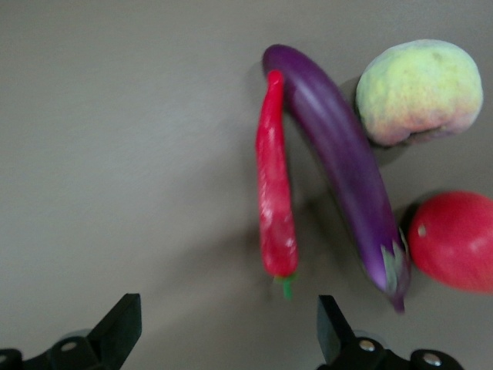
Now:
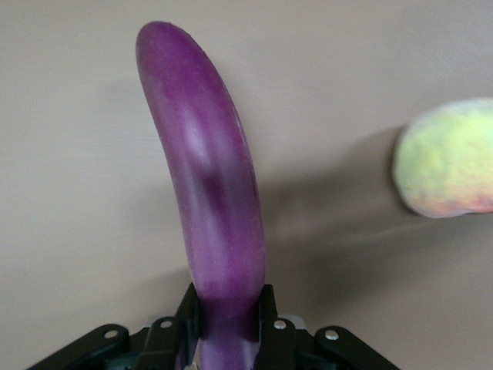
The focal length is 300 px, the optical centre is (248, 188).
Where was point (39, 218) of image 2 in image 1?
[101, 218]
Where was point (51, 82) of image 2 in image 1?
[85, 112]
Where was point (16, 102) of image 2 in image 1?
[64, 134]
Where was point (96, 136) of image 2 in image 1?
[128, 145]
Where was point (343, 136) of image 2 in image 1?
hidden
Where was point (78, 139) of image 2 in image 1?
[115, 151]
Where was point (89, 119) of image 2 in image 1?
[120, 134]
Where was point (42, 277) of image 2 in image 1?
[115, 262]
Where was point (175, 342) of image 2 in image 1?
on the gripper
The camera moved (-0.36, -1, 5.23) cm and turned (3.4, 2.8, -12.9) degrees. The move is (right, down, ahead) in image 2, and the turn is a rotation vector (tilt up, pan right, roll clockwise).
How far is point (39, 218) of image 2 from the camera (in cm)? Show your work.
Same point in image 1: (101, 218)
Lens distortion: small
Without the rotation = (101, 218) rotated by (-3.4, -2.8, 12.9) degrees = (77, 201)
Parallax in x = 77 - 39 = 38 px
Pixels from centre = 77 - 248 = -171 px
Depth = (focal length × move right - pixels from centre × move ahead) / parallax = (300 × (-0.36) - (-171) × 5.23) / 38 = (-108 - (-894.33)) / 38 = 786.33 / 38 = 20.7 cm
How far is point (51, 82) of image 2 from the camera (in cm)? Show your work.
Same point in image 1: (85, 112)
Lens distortion: small
Without the rotation = (85, 112) rotated by (-3.4, -2.8, 12.9) degrees = (88, 93)
Parallax in x = 88 - 51 = 37 px
Pixels from centre = 88 - 248 = -160 px
Depth = (focal length × move right - pixels from centre × move ahead) / parallax = (300 × (-0.36) - (-160) × 5.23) / 37 = (-108 - (-836.8)) / 37 = 728.8 / 37 = 19.7 cm
